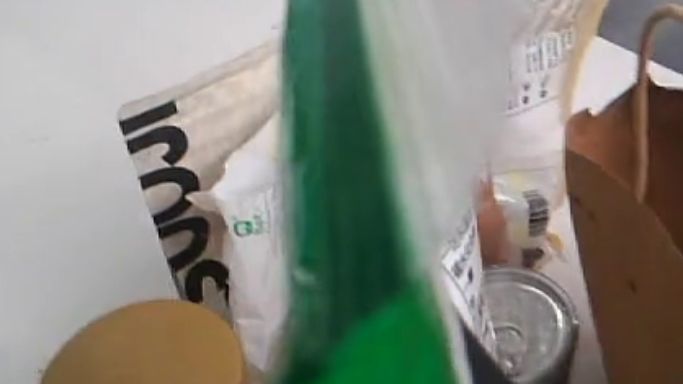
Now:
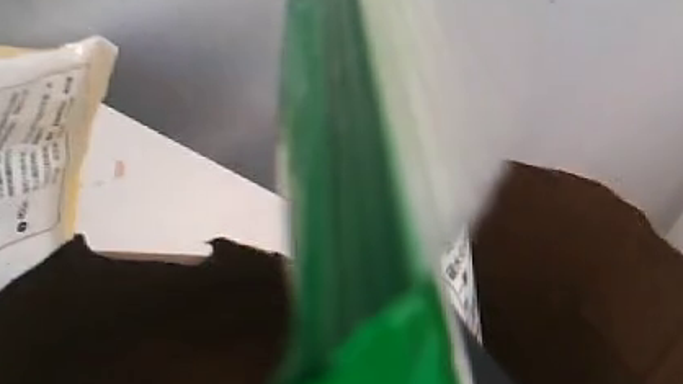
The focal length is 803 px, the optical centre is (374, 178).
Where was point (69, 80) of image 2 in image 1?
out of view
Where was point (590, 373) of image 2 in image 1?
out of view
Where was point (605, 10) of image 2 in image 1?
out of view
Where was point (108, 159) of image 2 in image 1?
hidden
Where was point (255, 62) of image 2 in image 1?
out of view
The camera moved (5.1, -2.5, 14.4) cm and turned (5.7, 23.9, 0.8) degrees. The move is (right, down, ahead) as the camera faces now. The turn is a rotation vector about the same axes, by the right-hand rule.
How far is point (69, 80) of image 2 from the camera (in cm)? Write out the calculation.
Match in image 1: out of view, so can't triangulate
Depth by eye ≈ 34.1 cm
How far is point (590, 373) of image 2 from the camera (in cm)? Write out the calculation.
Match in image 1: out of view, so can't triangulate
Depth by eye ≈ 26.4 cm
